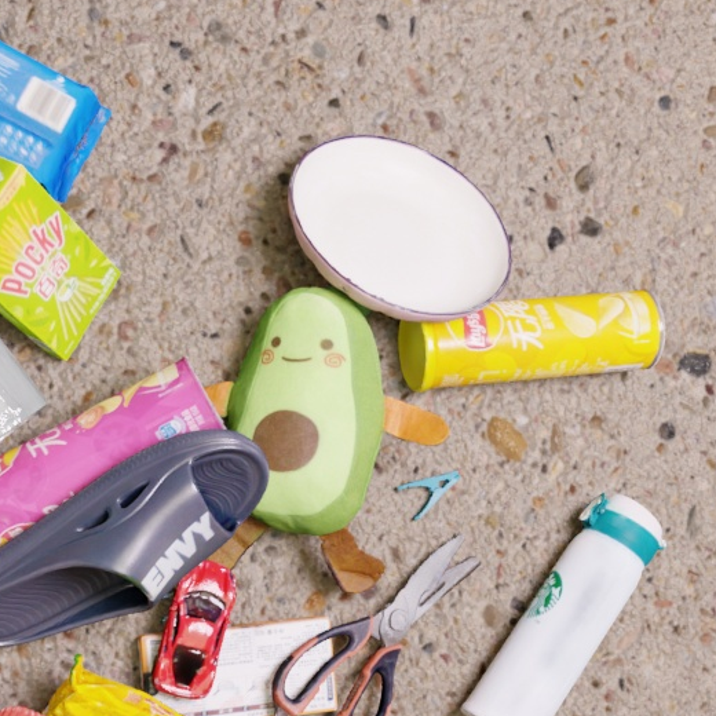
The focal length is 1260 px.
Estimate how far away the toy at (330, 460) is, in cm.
98.9
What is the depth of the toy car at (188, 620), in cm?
96.5
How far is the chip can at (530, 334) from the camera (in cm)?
105.2
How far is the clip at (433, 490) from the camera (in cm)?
105.3
